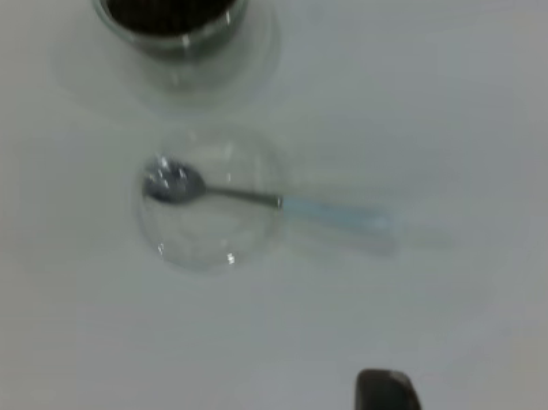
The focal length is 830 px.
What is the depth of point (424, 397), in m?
0.40
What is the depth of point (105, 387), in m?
0.42
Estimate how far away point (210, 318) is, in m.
0.43
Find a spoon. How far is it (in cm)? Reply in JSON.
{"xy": [171, 181], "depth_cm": 46.4}
